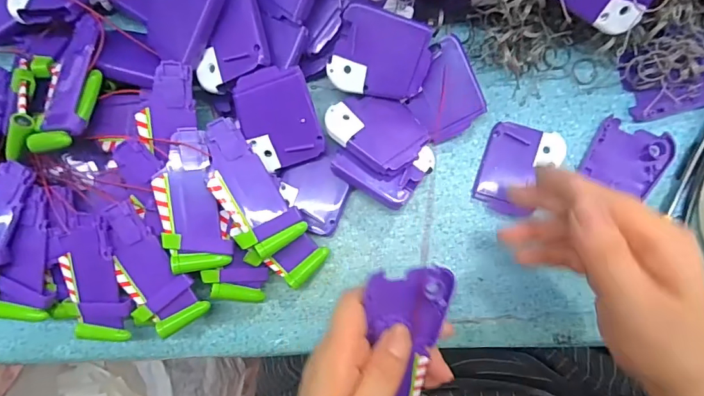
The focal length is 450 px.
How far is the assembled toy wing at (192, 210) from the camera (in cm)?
28.8
